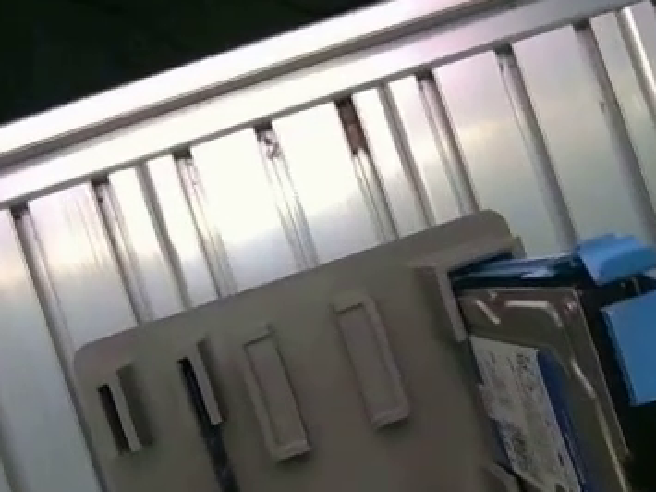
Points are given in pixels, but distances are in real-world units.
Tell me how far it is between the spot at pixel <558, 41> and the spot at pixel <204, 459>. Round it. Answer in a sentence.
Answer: Measured in 3D, the distance from the spot at pixel <558, 41> to the spot at pixel <204, 459> is 26 cm.
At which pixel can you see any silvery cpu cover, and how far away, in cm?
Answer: I don't see any silvery cpu cover in this image.
